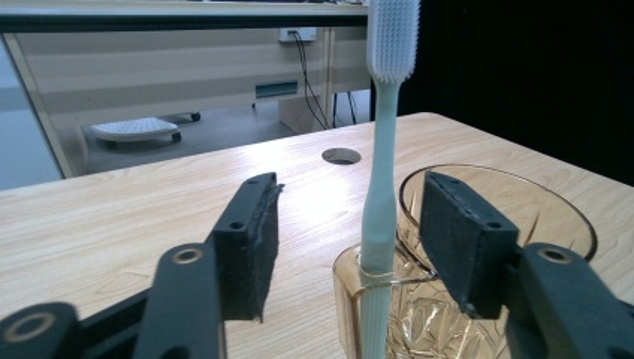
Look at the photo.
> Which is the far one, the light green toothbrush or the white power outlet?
white power outlet
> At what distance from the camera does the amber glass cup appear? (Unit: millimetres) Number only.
142
